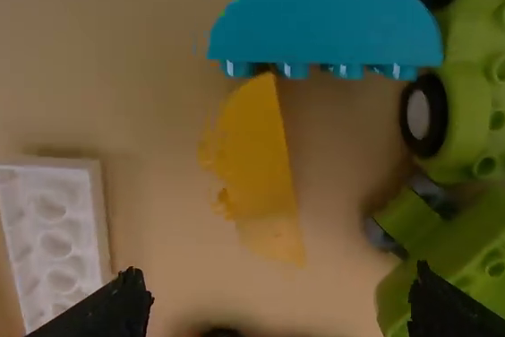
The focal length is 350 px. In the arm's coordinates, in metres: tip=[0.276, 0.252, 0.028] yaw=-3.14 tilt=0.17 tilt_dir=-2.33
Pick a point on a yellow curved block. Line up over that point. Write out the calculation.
Yellow curved block: at (263, 169)
Going straight down, the gripper lands at: (267, 236)
Gap right in the image ≈ -0.001 m
Gap up in the image ≈ 0.025 m
Image right, in the arm's axes = (cos(yaw), sin(yaw)) = (cos(-3.14), sin(-3.14)) = (-1.000, -0.002)
Image up, in the arm's axes = (-sin(yaw), cos(yaw)) = (0.002, -1.000)
Move = gap right · image right + gap up · image up = -0.001 · (-1.000, -0.002) + 0.025 · (0.002, -1.000) = (0.001, -0.025) m
Goal = tip + move = (0.276, 0.252) + (0.001, -0.025) = (0.277, 0.227) m
Distance to move = √(0.001² + (-0.025)²) = 0.025 m
Lined up before the move (within 0.02 m)? 0.025 ≥ 0.02, so no
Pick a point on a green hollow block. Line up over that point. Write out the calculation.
Green hollow block: at (474, 272)
Going straight down, the gripper lands at: (267, 236)
Gap right in the image ≈ 0.065 m
Gap up in the image ≈ -0.006 m
Image right, in the arm's axes = (cos(yaw), sin(yaw)) = (cos(-3.14), sin(-3.14)) = (-1.000, -0.002)
Image up, in the arm's axes = (-sin(yaw), cos(yaw)) = (0.002, -1.000)
Move = gap right · image right + gap up · image up = 0.065 · (-1.000, -0.002) + (-0.006) · (0.002, -1.000) = (-0.065, 0.006) m
Goal = tip + move = (0.276, 0.252) + (-0.065, 0.006) = (0.211, 0.258) m
Distance to move = √((-0.065)² + 0.006²) = 0.065 m
Lined up before the move (within 0.02 m)? 0.065 ≥ 0.02, so no
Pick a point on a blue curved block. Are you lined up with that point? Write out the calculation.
Blue curved block: at (326, 30)
Going straight down, the gripper lands at: (267, 236)
Gap right in the image ≈ 0.017 m
Gap up in the image ≈ 0.066 m
Image right, in the arm's axes = (cos(yaw), sin(yaw)) = (cos(-3.14), sin(-3.14)) = (-1.000, -0.002)
Image up, in the arm's axes = (-sin(yaw), cos(yaw)) = (0.002, -1.000)
Move = gap right · image right + gap up · image up = 0.017 · (-1.000, -0.002) + 0.066 · (0.002, -1.000) = (-0.017, -0.066) m
Goal = tip + move = (0.276, 0.252) + (-0.017, -0.066) = (0.259, 0.186) m
Distance to move = √((-0.017)² + (-0.066)²) = 0.068 m
Lined up (within 0.02 m)? 0.068 ≥ 0.02, so no
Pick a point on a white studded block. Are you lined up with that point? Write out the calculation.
White studded block: at (54, 235)
Going straight down, the gripper lands at: (267, 236)
Gap right in the image ≈ -0.082 m
Gap up in the image ≈ -0.008 m
Image right, in the arm's axes = (cos(yaw), sin(yaw)) = (cos(-3.14), sin(-3.14)) = (-1.000, -0.002)
Image up, in the arm's axes = (-sin(yaw), cos(yaw)) = (0.002, -1.000)
Move = gap right · image right + gap up · image up = -0.082 · (-1.000, -0.002) + (-0.008) · (0.002, -1.000) = (0.082, 0.008) m
Goal = tip + move = (0.276, 0.252) + (0.082, 0.008) = (0.358, 0.260) m
Distance to move = √(0.082² + 0.008²) = 0.082 m
Lined up (within 0.02 m)? 0.082 ≥ 0.02, so no
